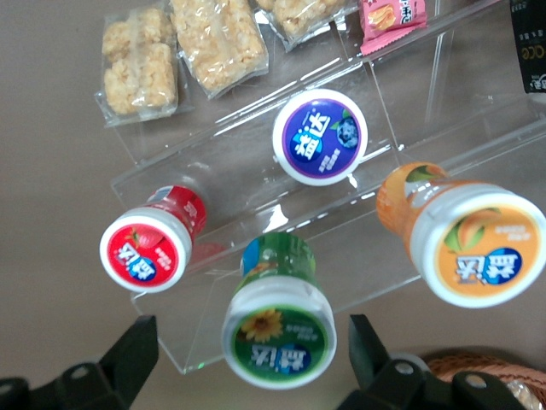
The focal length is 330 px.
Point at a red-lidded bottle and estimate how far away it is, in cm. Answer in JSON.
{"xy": [149, 248], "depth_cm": 20.7}
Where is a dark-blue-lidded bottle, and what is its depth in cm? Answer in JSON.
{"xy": [320, 137], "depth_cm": 18.7}
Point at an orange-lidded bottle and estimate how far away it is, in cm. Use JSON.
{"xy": [469, 243], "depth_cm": 14.0}
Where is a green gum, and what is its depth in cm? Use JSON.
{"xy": [279, 328], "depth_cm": 15.2}
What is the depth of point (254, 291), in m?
0.158
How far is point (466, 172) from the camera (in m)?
0.323
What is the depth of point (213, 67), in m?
0.291
